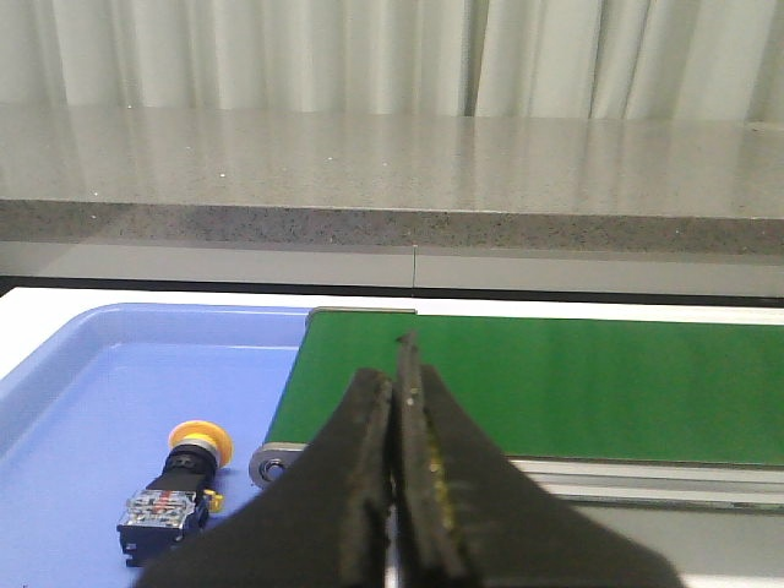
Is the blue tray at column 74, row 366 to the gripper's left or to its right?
left
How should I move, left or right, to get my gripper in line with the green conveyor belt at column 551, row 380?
right
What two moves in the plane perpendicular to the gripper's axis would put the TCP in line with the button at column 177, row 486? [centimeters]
left: 11.3 centimeters; down: 15.1 centimeters
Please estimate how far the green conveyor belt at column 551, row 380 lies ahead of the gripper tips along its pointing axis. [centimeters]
about 21.8 centimeters
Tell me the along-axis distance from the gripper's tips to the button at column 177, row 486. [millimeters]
about 168 millimeters
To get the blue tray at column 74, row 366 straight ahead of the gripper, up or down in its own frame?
down
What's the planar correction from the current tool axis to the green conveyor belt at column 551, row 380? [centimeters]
right: 9.9 centimeters; down: 11.7 centimeters
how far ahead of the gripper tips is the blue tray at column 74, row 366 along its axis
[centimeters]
about 31.8 centimeters
